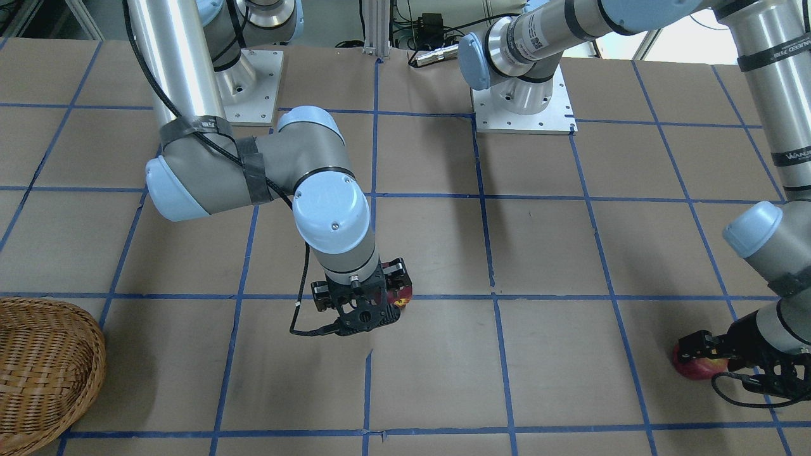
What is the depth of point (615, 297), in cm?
87.4
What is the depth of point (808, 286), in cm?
55.5
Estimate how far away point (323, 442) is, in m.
0.721
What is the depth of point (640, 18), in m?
0.560
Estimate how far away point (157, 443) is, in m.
0.711
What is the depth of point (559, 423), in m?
0.753
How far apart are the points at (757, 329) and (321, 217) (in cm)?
64.8
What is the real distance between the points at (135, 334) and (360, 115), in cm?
66.9
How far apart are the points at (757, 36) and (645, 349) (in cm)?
54.0
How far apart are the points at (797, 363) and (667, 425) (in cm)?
23.2
